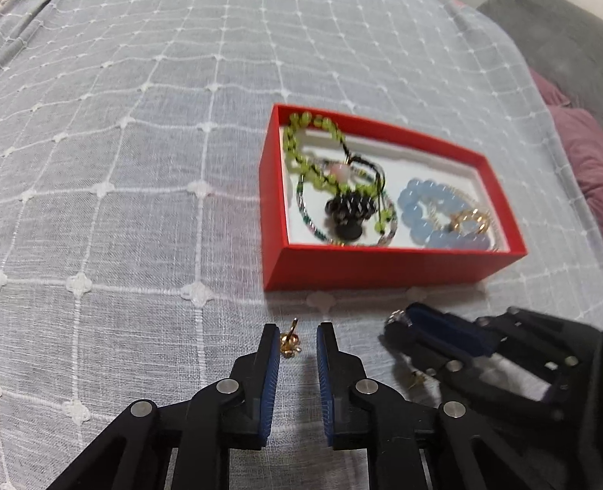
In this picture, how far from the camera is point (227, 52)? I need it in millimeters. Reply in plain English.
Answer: It's about 284 millimeters away.
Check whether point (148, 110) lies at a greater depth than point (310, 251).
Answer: Yes.
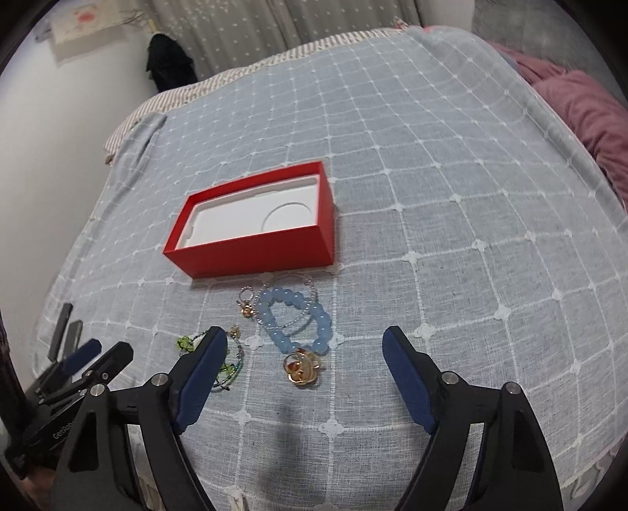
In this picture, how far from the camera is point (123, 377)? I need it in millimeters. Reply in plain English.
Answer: It's about 218 millimeters away.
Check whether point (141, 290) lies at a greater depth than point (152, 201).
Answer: No.
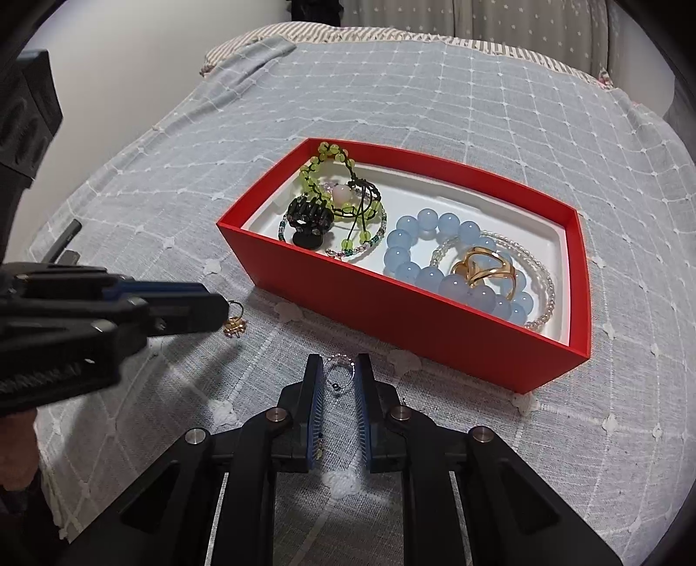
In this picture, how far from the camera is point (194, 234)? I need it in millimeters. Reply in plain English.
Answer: It's about 207 millimeters away.
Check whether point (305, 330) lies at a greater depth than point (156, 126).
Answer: No.
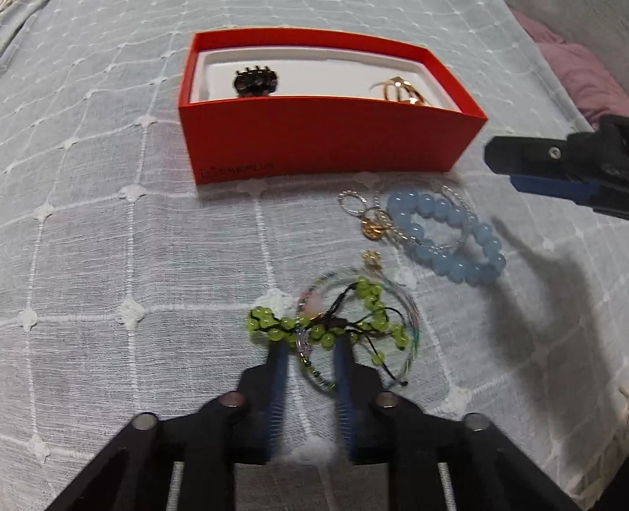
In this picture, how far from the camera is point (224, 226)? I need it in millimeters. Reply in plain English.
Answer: It's about 142 millimeters away.
